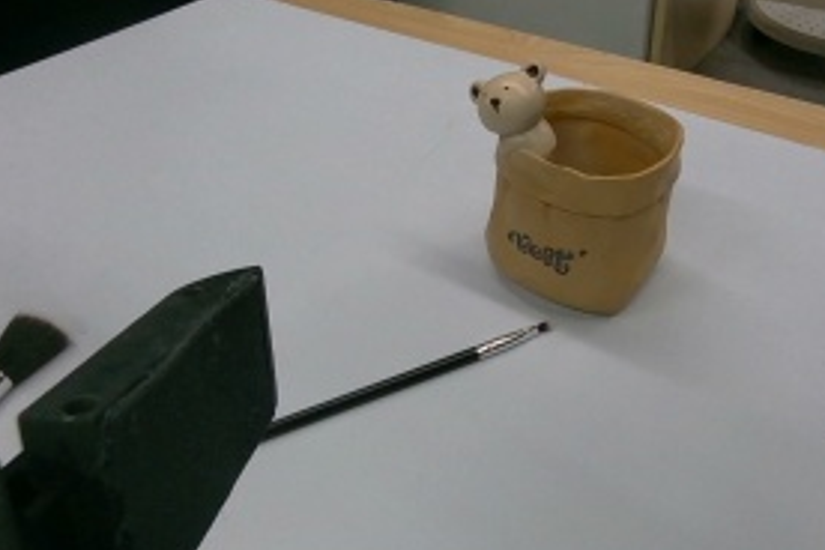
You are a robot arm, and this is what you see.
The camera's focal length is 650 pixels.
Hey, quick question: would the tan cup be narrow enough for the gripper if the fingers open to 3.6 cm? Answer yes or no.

No

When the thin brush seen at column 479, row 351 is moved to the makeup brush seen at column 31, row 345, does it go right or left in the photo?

left

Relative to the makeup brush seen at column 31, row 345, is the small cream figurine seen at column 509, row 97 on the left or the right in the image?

right

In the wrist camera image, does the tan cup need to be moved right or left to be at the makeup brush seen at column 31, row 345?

left

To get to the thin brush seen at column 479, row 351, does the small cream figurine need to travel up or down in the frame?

down

